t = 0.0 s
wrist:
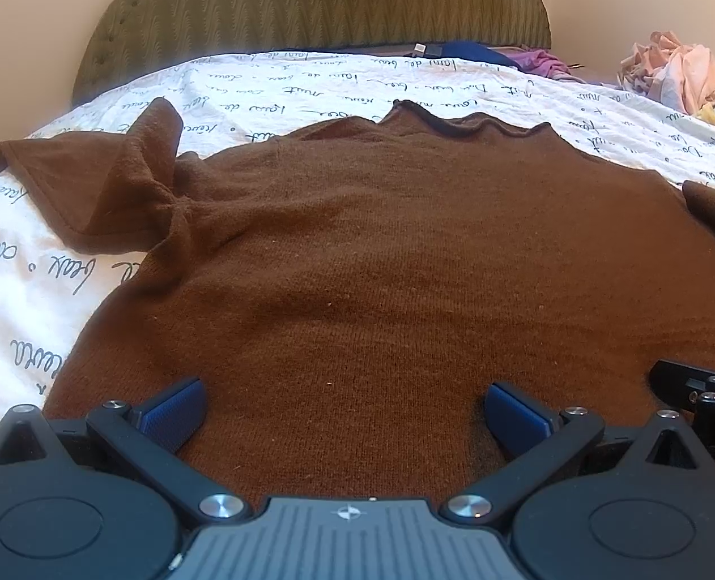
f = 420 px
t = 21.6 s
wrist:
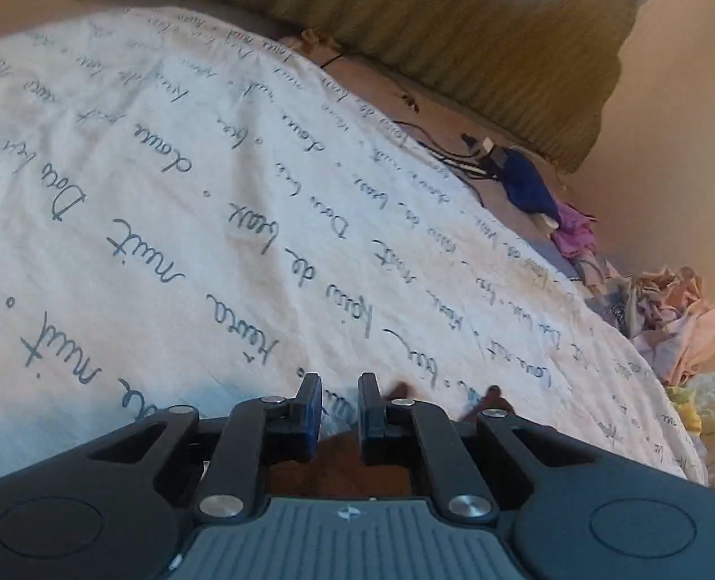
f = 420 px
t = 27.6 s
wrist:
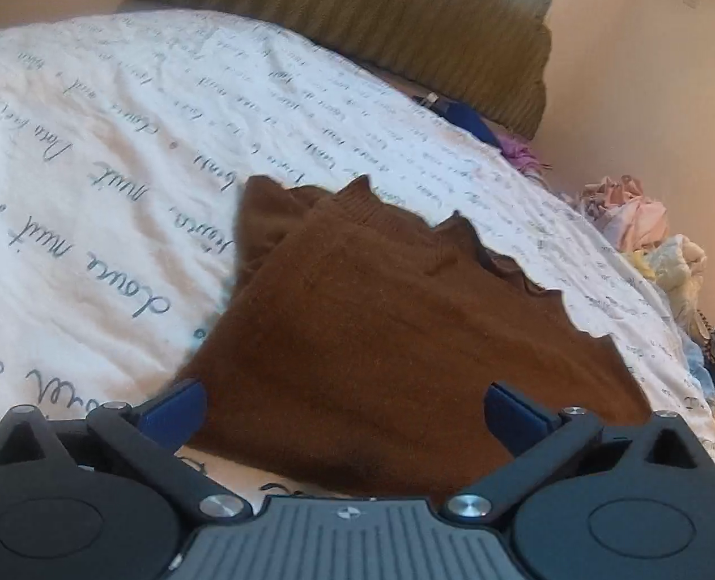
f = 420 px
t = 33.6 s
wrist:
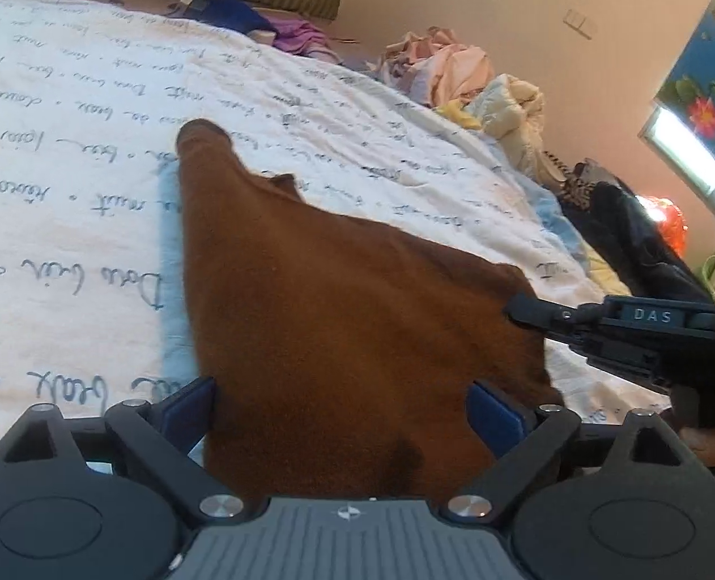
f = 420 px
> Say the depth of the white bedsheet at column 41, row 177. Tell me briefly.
About 0.210m from the camera.
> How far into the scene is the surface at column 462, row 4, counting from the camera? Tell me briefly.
Maybe 1.743m.
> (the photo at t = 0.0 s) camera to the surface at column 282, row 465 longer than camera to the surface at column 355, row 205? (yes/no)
No
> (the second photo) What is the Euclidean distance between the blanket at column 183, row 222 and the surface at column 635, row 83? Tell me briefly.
Estimated: 2.181m.
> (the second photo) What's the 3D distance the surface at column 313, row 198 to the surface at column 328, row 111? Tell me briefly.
0.137m or so.
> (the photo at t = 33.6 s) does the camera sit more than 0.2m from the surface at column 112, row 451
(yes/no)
No
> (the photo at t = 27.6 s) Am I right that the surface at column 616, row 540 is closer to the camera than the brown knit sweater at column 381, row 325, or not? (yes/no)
Yes
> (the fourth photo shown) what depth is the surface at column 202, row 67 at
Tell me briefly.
Approximately 0.443m.
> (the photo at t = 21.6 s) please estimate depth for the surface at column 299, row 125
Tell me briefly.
Around 0.342m.
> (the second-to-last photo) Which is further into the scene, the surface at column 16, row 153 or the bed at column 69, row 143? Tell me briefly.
The bed at column 69, row 143, by depth.
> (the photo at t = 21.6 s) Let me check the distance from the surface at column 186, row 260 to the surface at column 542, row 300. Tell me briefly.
0.382m
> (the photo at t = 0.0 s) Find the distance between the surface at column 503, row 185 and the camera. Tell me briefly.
About 0.283m from the camera.
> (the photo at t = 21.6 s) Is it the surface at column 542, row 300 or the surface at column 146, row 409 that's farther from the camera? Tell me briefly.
The surface at column 542, row 300 is farther.
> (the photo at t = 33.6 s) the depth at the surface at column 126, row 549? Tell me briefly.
The camera is 0.045m from the surface at column 126, row 549.
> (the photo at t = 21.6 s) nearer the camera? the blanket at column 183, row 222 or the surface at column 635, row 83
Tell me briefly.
The blanket at column 183, row 222, it seems.
